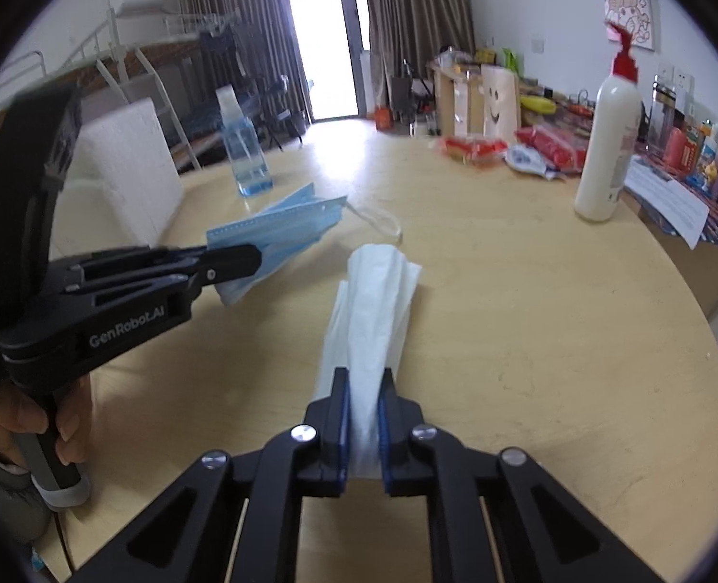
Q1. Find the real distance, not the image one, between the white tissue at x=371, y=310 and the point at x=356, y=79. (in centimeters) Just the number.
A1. 371.3

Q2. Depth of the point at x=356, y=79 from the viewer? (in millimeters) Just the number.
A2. 2827

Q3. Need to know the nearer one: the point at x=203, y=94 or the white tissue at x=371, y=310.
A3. white tissue at x=371, y=310

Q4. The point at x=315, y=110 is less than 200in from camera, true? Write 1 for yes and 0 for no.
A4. 1

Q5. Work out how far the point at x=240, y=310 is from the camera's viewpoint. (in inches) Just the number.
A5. 7.2

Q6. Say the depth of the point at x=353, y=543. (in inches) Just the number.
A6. 3.4

